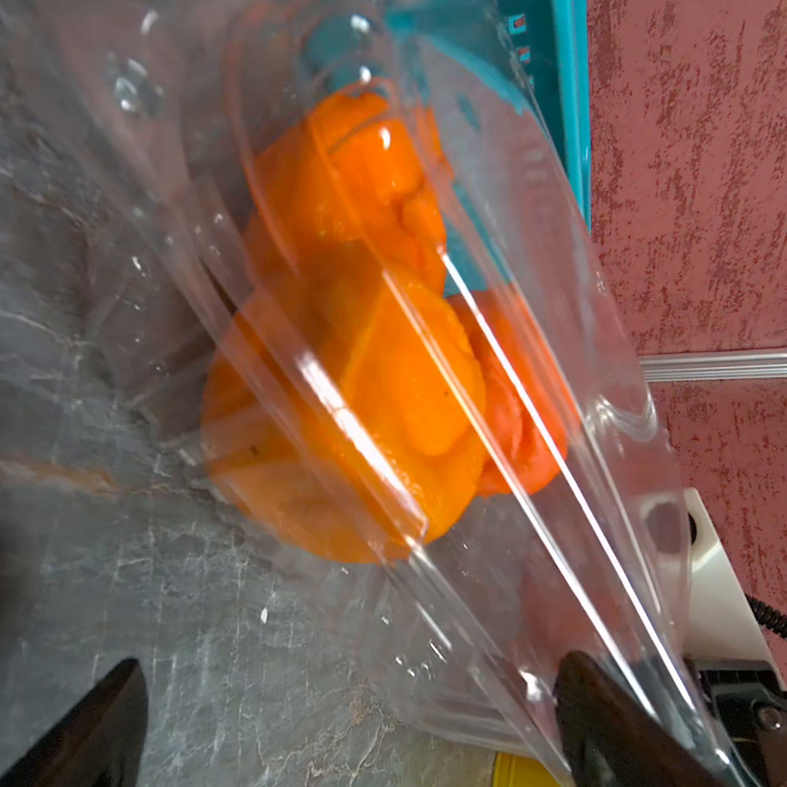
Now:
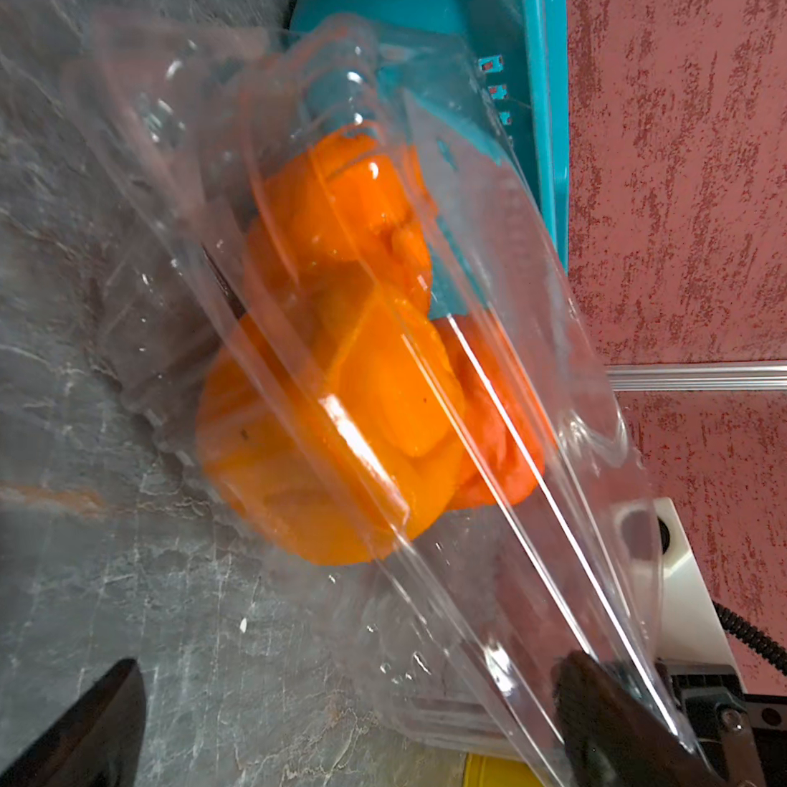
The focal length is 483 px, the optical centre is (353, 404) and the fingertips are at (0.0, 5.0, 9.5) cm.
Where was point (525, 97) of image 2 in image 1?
[550, 52]
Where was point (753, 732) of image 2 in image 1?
out of view
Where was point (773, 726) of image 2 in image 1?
out of view
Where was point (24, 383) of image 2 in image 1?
[30, 354]
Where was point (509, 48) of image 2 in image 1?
out of view
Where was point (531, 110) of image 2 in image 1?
[556, 67]
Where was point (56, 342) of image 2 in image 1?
[63, 313]
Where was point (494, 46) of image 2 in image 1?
out of view
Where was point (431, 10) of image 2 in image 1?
out of view
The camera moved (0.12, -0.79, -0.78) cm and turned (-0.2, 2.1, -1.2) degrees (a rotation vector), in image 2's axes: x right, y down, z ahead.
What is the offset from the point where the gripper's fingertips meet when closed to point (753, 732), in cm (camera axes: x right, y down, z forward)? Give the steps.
Match in image 1: out of view, so can't triangulate
Depth ≈ 19.2 cm
Right of the camera ≈ 16.0 cm
Down from the camera ≈ 12.2 cm
Offset = (right, down, depth) - fingertips = (16.0, 12.2, 19.2) - (0.0, 5.0, 9.5) = (16.0, 7.2, 9.7) cm
Is that point where the fingertips would close? no
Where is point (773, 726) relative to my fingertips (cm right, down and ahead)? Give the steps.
Match in image 1: out of view, so can't triangulate
Depth ≈ 19.1 cm
Right of the camera ≈ 16.7 cm
Down from the camera ≈ 12.0 cm
Offset = (right, down, depth) - fingertips = (16.7, 12.0, 19.1) - (0.0, 5.0, 9.5) = (16.7, 7.0, 9.6) cm
Is that point where the fingertips would close? no
